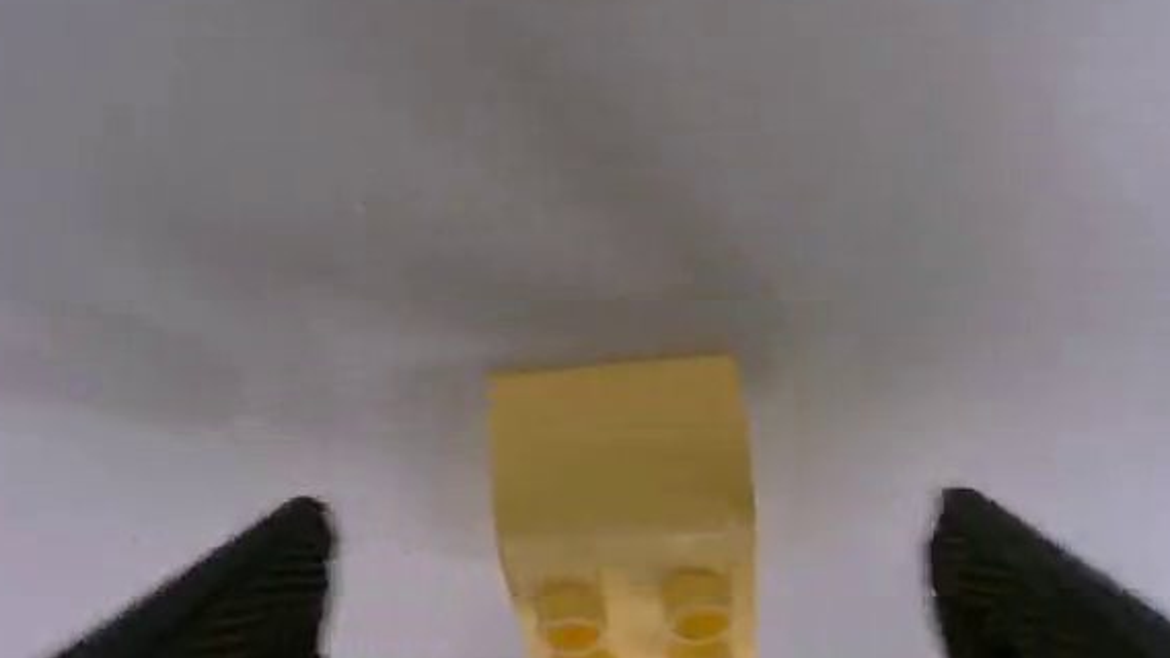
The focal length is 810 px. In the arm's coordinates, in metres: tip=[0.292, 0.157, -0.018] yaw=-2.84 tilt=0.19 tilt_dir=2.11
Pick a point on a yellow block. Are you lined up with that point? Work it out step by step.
Yellow block: at (622, 463)
Spot straight below the gripper: (637, 539)
Offset right in the picture ~ -0.002 m
Offset up in the picture ~ 0.008 m
Picture right, in the arm's axes = (cos(yaw), sin(yaw)) = (cos(-2.84), sin(-2.84)) = (-0.955, -0.297)
Picture up, in the arm's axes = (-sin(yaw), cos(yaw)) = (0.297, -0.955)
Move = offset right * picture right + offset up * picture up = -0.002 * (-0.955, -0.297) + 0.008 * (0.297, -0.955) = (0.004, -0.007) m
Target = tip + move = (0.292, 0.157) + (0.004, -0.007) = (0.296, 0.150) m
Distance to move = sqrt(0.004**2 + (-0.007)**2) = 0.008 m
Lined up (within 0.02 m)? 0.008 < 0.02, so yes
